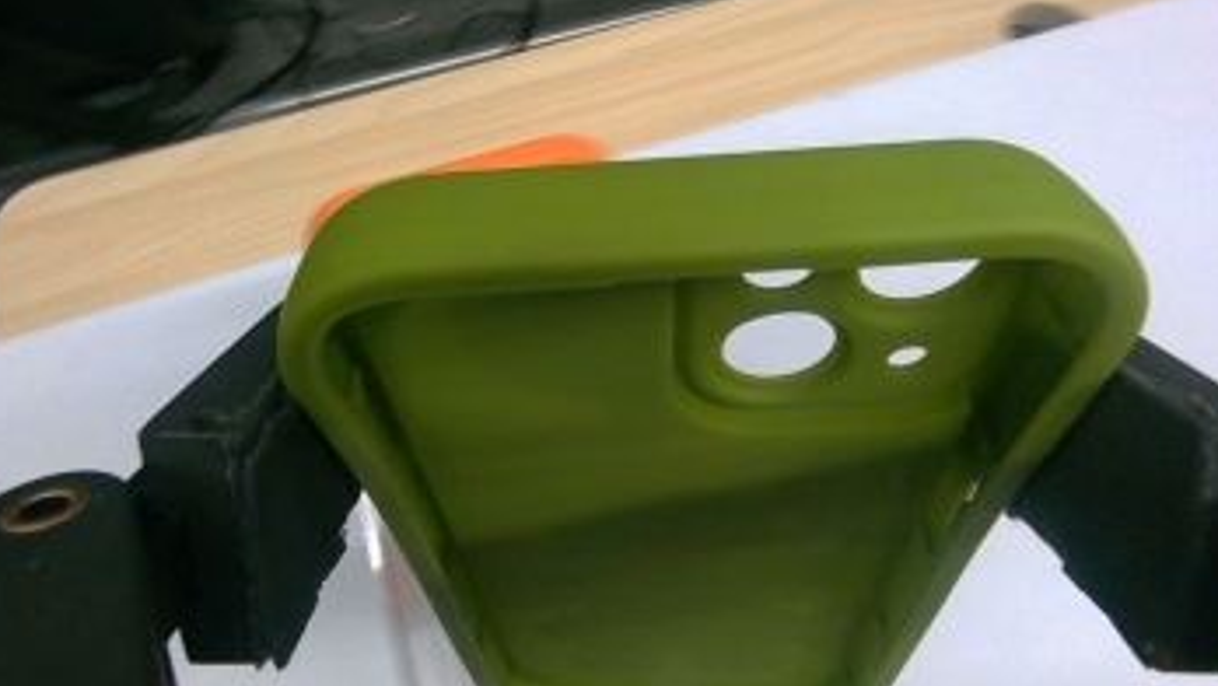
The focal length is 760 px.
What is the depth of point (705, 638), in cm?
12.9
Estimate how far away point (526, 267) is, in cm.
6.1
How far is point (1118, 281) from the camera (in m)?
0.06
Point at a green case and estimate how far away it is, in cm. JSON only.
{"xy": [684, 526], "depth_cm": 9.7}
